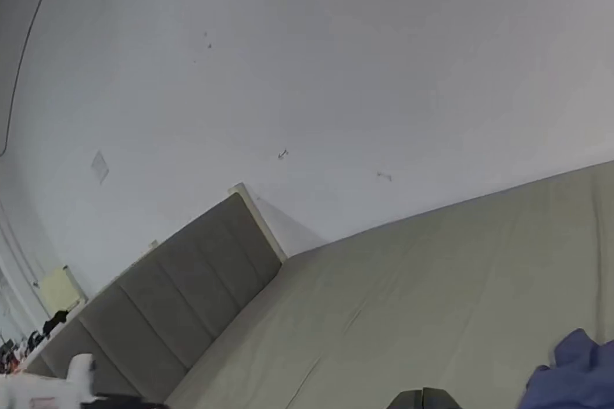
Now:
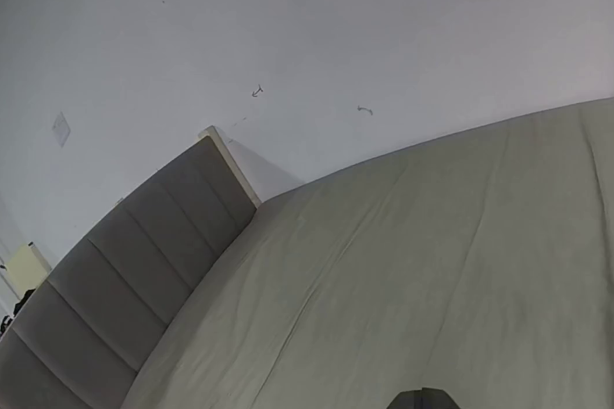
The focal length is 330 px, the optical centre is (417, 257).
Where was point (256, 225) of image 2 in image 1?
[280, 280]
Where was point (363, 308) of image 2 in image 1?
[362, 378]
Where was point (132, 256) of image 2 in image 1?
[159, 302]
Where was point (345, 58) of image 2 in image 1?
[365, 124]
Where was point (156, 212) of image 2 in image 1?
[184, 262]
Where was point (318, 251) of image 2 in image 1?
[331, 316]
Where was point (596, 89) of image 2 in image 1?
[611, 149]
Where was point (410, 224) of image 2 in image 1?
[416, 296]
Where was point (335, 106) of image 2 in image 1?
[356, 170]
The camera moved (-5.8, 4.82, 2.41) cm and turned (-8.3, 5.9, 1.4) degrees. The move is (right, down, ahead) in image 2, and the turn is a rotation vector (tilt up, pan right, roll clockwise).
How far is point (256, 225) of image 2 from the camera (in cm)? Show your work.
In image 1: (280, 280)
Lens distortion: too large to triangulate
Depth ≈ 105.6 cm
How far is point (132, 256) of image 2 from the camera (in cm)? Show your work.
In image 1: (159, 302)
Lens distortion: too large to triangulate
Depth ≈ 69.3 cm
